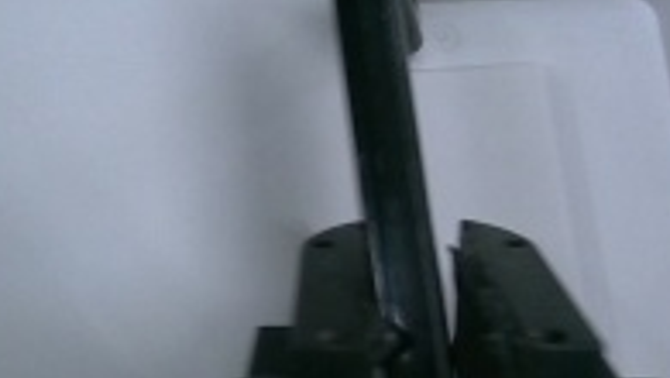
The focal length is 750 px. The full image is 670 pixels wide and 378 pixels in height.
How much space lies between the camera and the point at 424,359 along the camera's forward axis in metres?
0.08

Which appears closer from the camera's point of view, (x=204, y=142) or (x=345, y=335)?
(x=345, y=335)

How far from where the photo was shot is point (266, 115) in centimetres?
12.1

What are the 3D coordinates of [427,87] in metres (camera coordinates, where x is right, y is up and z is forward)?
(0.016, 0.017, 0.130)

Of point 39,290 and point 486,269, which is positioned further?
point 39,290

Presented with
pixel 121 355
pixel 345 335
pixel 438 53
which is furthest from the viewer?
pixel 438 53

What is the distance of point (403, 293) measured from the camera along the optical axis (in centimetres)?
7.9

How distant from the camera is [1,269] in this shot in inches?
4.35

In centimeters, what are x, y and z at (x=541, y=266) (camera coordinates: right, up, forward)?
(2.4, -0.9, 8.8)

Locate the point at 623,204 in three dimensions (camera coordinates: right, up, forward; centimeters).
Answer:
(5.1, -0.3, 13.1)

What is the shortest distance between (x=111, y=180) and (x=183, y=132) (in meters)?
0.01

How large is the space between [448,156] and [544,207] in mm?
19

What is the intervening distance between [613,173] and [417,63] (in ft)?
0.13

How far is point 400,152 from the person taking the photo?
0.08 meters

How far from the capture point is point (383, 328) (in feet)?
0.26

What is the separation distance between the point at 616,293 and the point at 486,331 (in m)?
0.06

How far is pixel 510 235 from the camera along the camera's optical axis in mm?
95

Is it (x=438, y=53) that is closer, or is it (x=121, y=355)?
(x=121, y=355)

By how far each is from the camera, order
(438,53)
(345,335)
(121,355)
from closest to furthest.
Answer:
1. (345,335)
2. (121,355)
3. (438,53)

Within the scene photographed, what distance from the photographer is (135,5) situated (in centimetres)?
12.3

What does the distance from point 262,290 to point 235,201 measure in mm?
15

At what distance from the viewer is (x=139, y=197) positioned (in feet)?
0.38
